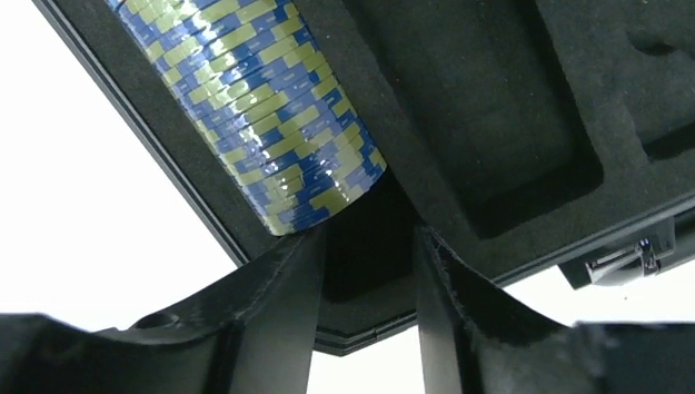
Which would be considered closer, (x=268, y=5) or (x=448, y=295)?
(x=448, y=295)

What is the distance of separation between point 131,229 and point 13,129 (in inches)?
2.26

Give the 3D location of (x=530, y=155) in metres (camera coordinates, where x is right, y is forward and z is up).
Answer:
(0.058, 0.147, 0.013)

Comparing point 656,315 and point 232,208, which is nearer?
point 232,208

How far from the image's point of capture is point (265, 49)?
10.9cm

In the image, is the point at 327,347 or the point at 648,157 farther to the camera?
the point at 327,347

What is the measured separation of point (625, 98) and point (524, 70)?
1.12 inches

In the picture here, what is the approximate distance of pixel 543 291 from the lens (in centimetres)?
20.6

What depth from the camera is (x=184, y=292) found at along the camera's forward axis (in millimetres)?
221

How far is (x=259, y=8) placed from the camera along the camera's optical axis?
4.23 inches

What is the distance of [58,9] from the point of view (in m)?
0.122

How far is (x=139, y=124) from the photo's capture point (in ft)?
0.430

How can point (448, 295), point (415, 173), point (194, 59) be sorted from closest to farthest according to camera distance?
point (448, 295) → point (194, 59) → point (415, 173)

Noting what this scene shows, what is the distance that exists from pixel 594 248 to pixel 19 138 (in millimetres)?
213

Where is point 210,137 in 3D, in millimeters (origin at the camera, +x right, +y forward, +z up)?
(-33, 118, 14)

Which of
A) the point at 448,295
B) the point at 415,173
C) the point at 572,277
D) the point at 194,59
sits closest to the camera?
the point at 448,295

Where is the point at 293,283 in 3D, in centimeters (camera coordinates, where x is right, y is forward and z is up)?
(-1.2, 10.9, -1.9)

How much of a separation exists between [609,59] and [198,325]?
0.112m

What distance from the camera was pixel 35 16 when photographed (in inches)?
6.84

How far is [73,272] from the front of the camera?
22.0 cm

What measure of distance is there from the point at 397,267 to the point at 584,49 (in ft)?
0.275

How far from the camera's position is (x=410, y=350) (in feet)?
0.741

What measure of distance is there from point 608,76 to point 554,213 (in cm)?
4.1
